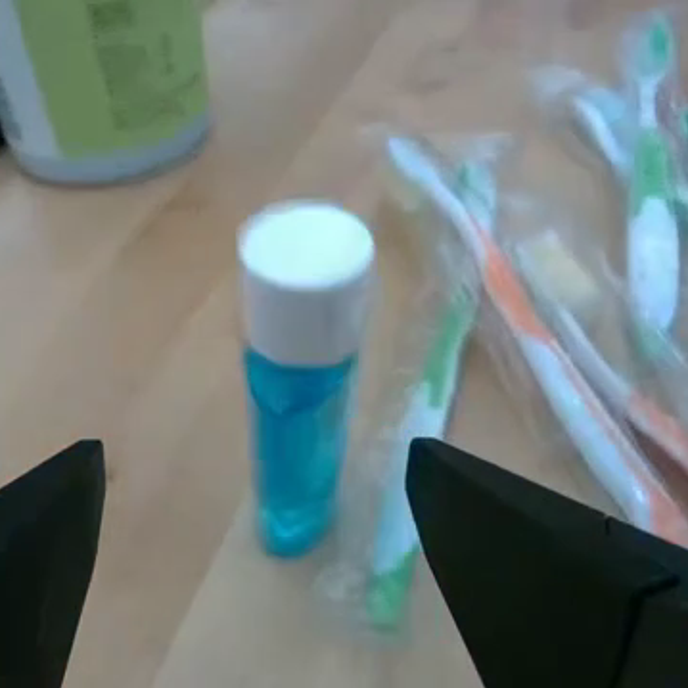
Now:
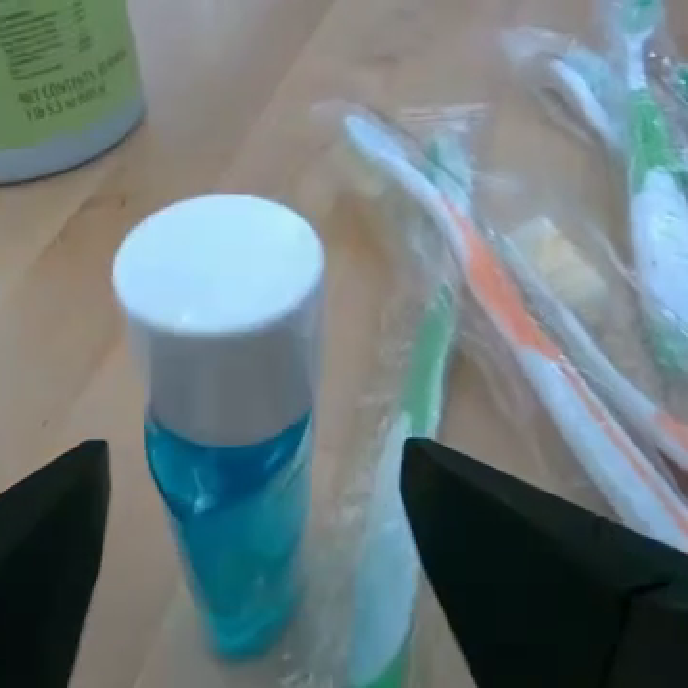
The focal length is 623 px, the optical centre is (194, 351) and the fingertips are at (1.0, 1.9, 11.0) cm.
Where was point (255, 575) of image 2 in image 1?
[310, 481]
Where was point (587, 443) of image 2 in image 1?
[569, 409]
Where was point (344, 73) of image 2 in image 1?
[391, 98]
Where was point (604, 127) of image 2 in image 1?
[614, 158]
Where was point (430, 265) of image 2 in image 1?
[453, 268]
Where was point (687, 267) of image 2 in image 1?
[669, 279]
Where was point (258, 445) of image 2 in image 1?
[321, 369]
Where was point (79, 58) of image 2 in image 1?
[163, 81]
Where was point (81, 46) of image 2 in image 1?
[165, 71]
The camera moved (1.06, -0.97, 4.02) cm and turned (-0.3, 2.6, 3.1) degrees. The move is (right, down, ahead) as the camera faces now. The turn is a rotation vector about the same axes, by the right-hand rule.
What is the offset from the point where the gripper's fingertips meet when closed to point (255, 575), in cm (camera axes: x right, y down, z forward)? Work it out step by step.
Same point in image 1: (310, 481)
Lens distortion: small
With the camera's turn undone = (310, 481) rotated by (0.3, -2.6, -3.1) degrees = (288, 471)
Disparity in y = 471 - 575 = -104 px
Pixels from centre = 471 - 351 = 120 px
Depth = (focal length * move down - pixels from centre * move ahead) / disparity = (623 * (-0.97) - 120 * 4.02) / (-104) = (-604.31 - 482.4) / (-104) = -1086.71 / (-104) = 10.4 cm
Right of the camera = (x - centre x) * depth / focal length = (255 - 194) * 10.4 / 623 = 1.0 cm
Down from the camera = (y - centre y) * depth / focal length = (575 - 351) * 10.4 / 623 = 3.7 cm
Offset = (right, down, depth) - fingertips = (1.0, 3.7, 10.4) - (1.0, 1.9, 11.0) = (0.0, 1.8, -0.6) cm
If I closed now, would that point be between the fingertips? maybe
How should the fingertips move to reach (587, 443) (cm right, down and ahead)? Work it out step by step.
Same point in image 1: (569, 409)
Lens distortion: small
With the camera's turn undone = (569, 409) rotated by (0.3, -2.6, -3.1) degrees = (534, 385)
Disparity in y = 385 - 443 = -58 px
Pixels from centre = 385 - 351 = 34 px
Depth = (focal length * move down - pixels from centre * move ahead) / disparity = (623 * (-0.97) - 34 * 4.02) / (-58) = (-604.31 - 136.68) / (-58) = -740.99 / (-58) = 12.8 cm
Right of the camera = (x - centre x) * depth / focal length = (587 - 194) * 12.8 / 623 = 8.1 cm
Down from the camera = (y - centre y) * depth / focal length = (443 - 351) * 12.8 / 623 = 1.9 cm
Offset = (right, down, depth) - fingertips = (8.1, 1.9, 12.8) - (1.0, 1.9, 11.0) = (7.1, 0.0, 1.8) cm
If I closed now, would that point be between the fingertips? no
